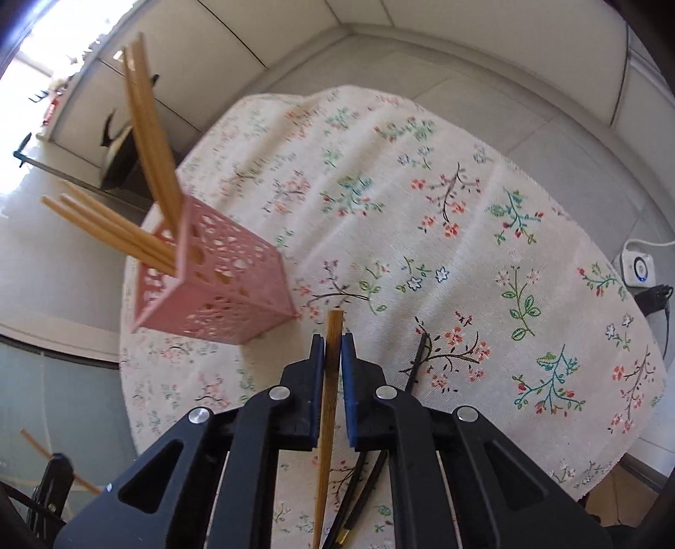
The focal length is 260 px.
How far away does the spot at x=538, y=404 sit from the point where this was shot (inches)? around 4.1 in
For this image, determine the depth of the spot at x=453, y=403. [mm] around 131 mm
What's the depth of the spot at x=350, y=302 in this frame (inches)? around 7.1 in
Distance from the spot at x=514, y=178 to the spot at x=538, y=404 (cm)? around 15.2 cm
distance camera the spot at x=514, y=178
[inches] around 5.7 in
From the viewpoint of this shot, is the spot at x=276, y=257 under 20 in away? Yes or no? yes
